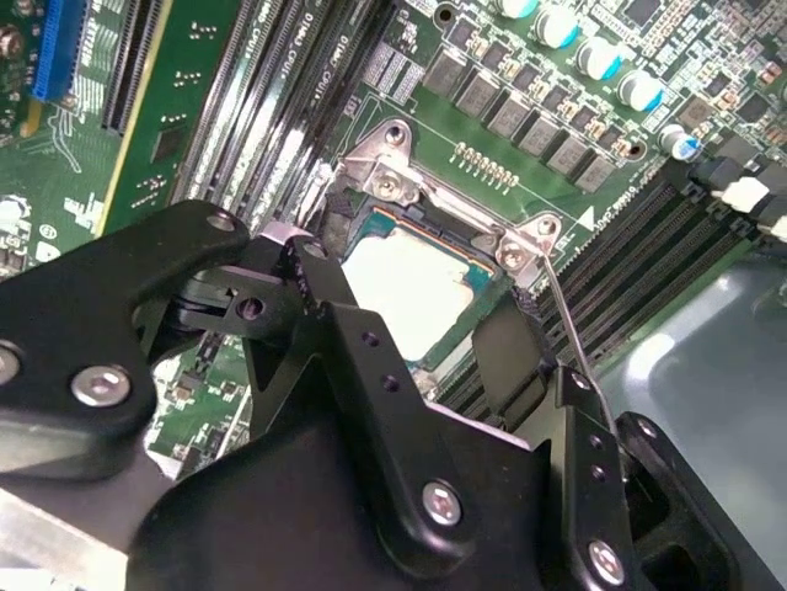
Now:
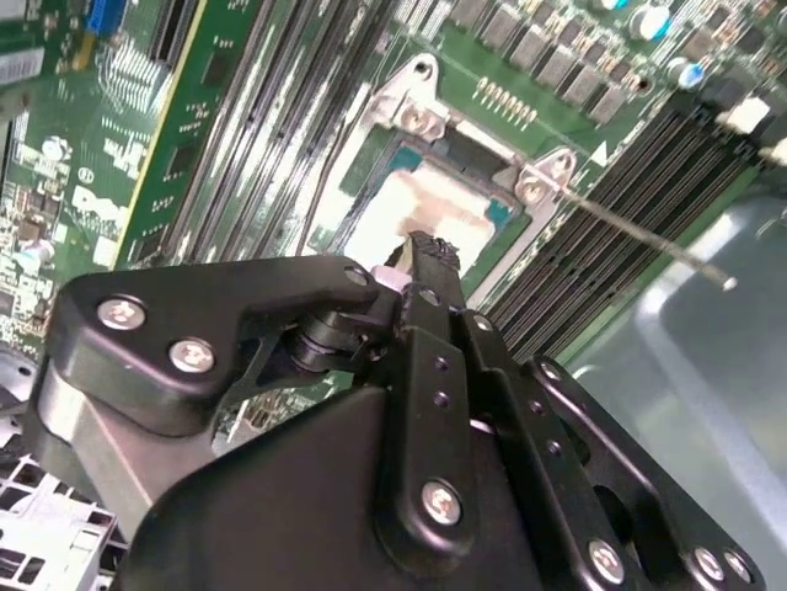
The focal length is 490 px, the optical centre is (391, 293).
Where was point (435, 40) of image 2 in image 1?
[408, 104]
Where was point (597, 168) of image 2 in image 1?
[584, 232]
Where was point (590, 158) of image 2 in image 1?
[577, 222]
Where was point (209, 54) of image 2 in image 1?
[157, 132]
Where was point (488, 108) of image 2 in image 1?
[467, 173]
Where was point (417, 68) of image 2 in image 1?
[389, 132]
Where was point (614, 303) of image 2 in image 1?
[601, 363]
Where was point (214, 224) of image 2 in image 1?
hidden
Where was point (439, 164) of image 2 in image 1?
[414, 229]
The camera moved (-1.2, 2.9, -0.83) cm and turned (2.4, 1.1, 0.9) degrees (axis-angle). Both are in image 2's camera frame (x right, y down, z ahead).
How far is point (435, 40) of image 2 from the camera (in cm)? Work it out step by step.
Same point in image 1: (408, 104)
Lens distortion: small
Without the rotation = (408, 104) rotated by (-2.4, -1.1, -0.9) degrees = (396, 127)
Parallax in y = 127 - 40 = 87 px
Pixels from centre = 127 - 293 = -166 px
Depth = (focal length × move down - pixels from centre × move ahead) / parallax = (490 × 2.9 - (-166) × (-0.83)) / 87 = (1421 - 137.78) / 87 = 1283.22 / 87 = 14.7 cm
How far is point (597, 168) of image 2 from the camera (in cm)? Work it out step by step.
Same point in image 1: (584, 232)
Lens distortion: small
Without the rotation = (584, 232) rotated by (-2.4, -1.1, -0.9) degrees = (572, 250)
Parallax in y = 250 - 168 = 82 px
Pixels from centre = 250 - 293 = -43 px
Depth = (focal length × move down - pixels from centre × move ahead) / parallax = (490 × 2.9 - (-43) × (-0.83)) / 82 = (1421 - 35.69) / 82 = 1385.31 / 82 = 16.9 cm
